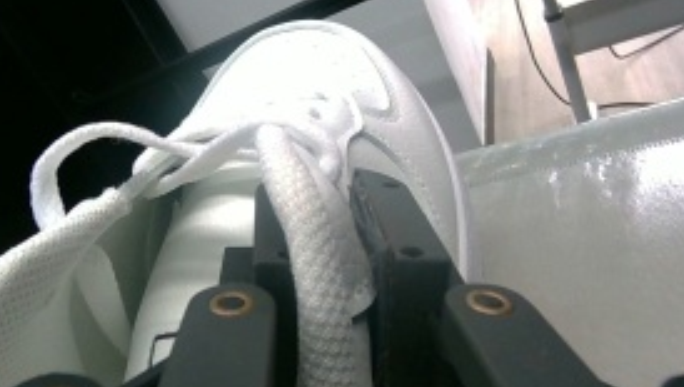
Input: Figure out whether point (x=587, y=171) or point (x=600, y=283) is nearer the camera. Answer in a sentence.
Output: Comparing point (x=600, y=283) and point (x=587, y=171), the smaller distance from the camera belongs to point (x=600, y=283).
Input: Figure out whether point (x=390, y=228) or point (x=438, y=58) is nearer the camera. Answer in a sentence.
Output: Comparing point (x=438, y=58) and point (x=390, y=228), the smaller distance from the camera belongs to point (x=390, y=228).
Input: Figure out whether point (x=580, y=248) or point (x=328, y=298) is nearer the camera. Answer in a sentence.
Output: Comparing point (x=328, y=298) and point (x=580, y=248), the smaller distance from the camera belongs to point (x=328, y=298).
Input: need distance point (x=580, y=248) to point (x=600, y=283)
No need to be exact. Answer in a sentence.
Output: The 3D distance between point (x=580, y=248) and point (x=600, y=283) comes to 2 cm.
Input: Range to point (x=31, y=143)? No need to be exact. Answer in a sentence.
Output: Point (x=31, y=143) is at a depth of 122 cm.
